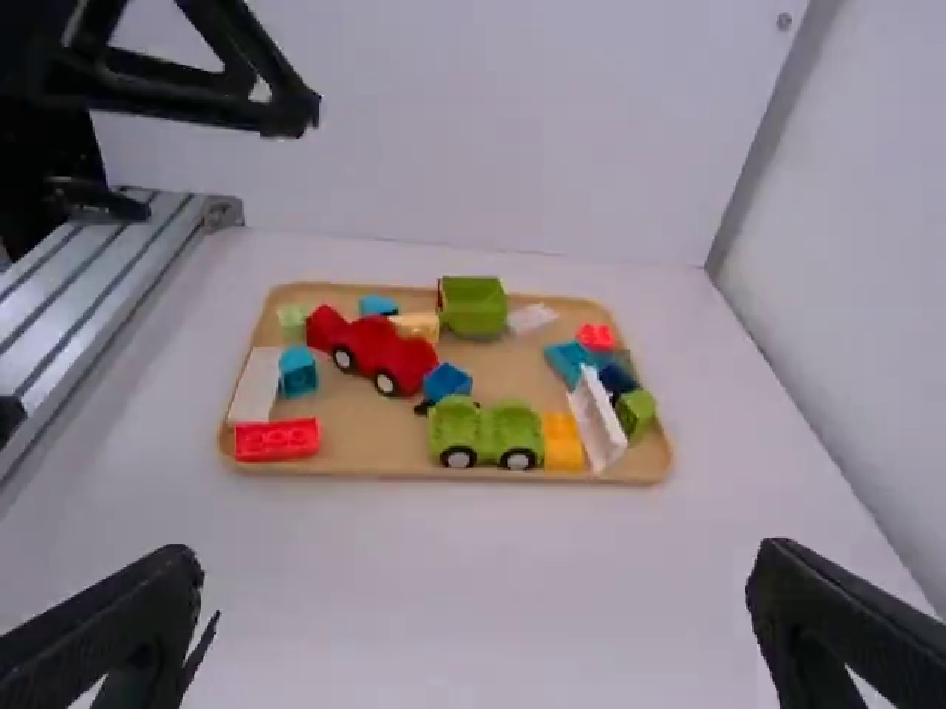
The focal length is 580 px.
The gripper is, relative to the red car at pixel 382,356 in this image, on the right.
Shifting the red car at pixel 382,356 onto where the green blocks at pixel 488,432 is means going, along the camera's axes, 0.094 m to the right, 0.062 m down and 0.047 m back.
